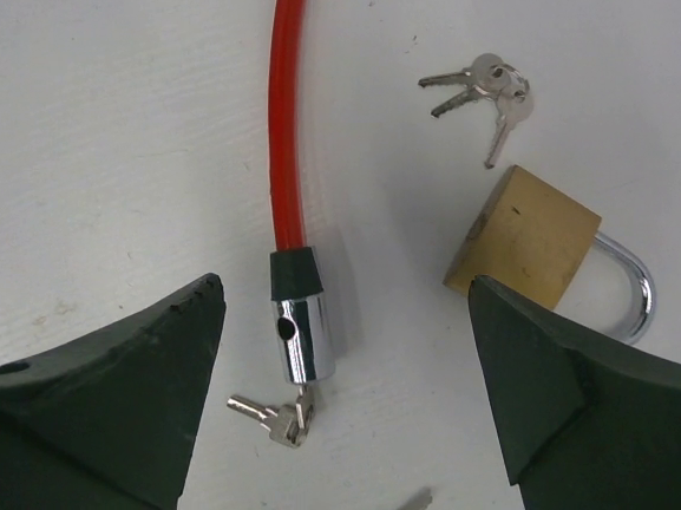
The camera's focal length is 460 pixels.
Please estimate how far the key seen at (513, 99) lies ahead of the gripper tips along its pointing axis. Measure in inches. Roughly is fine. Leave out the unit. 4
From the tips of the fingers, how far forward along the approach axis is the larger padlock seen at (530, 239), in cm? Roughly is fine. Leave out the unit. 5
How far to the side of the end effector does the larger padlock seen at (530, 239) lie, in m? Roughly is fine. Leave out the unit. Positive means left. -0.08
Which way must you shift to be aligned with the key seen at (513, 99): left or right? right
